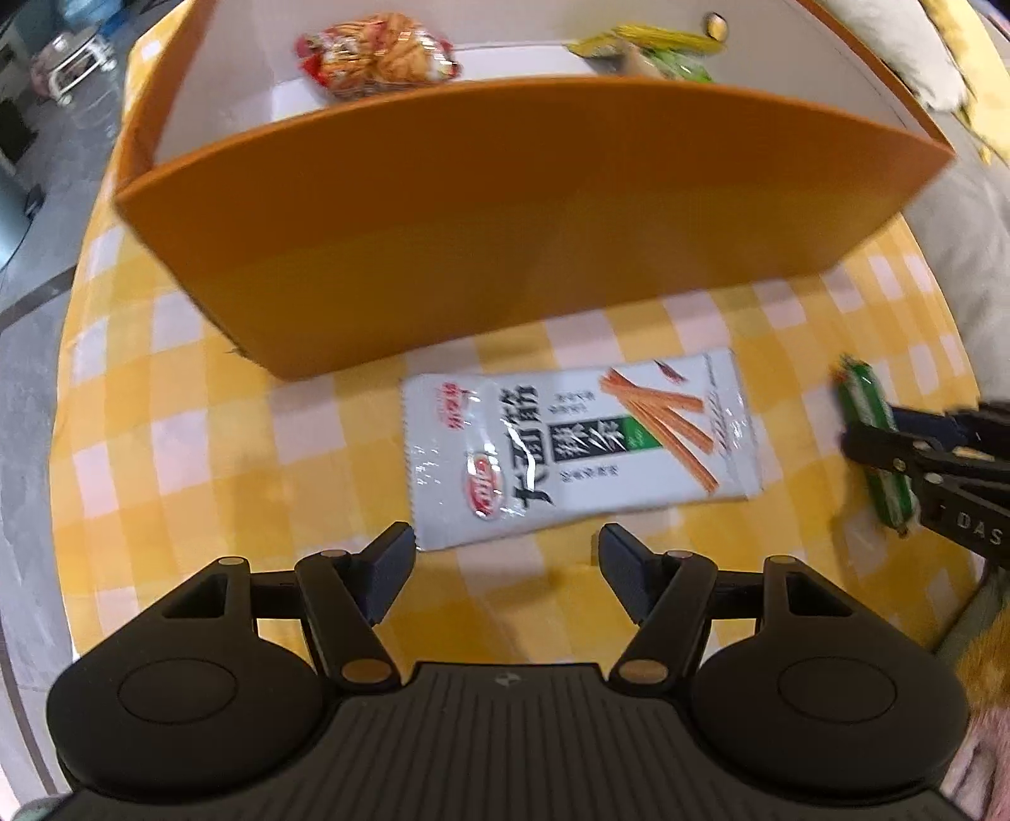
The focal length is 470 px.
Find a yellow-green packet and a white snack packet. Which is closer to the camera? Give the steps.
Yellow-green packet: pixel (656, 40), depth: about 18.8 cm
White snack packet: pixel (578, 445), depth: about 16.6 cm
Comparison: 16.6 < 18.8
Answer: white snack packet
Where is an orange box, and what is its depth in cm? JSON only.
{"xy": [505, 209], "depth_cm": 11.1}
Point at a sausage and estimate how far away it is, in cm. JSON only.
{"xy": [893, 499], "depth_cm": 16.1}
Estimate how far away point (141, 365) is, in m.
0.162
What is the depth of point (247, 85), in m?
0.157
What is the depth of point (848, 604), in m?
0.066
